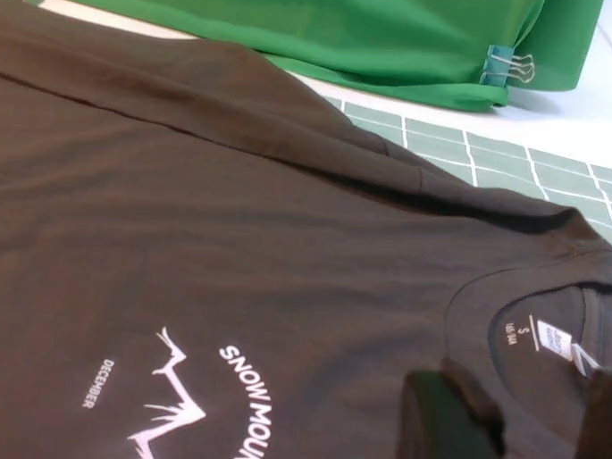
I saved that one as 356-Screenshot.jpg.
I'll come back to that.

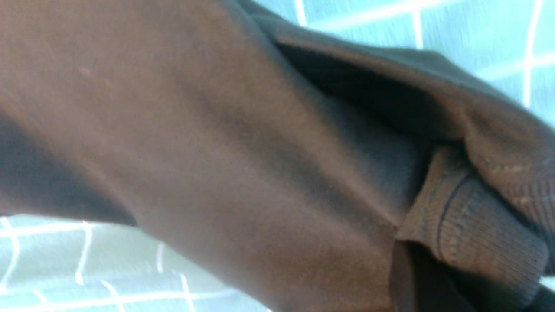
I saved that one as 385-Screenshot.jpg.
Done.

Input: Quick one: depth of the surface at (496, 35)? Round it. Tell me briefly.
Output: Somewhere near 17 centimetres.
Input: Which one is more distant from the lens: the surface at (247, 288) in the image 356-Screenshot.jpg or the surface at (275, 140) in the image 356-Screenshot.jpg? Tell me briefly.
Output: The surface at (275, 140) in the image 356-Screenshot.jpg is the farther one.
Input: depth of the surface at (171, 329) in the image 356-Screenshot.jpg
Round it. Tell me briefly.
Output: I'd estimate 38 centimetres.
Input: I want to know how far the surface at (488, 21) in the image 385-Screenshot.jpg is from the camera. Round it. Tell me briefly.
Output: 17 centimetres, roughly.
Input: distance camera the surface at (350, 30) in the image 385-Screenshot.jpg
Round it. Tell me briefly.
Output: Looks like 18 centimetres.
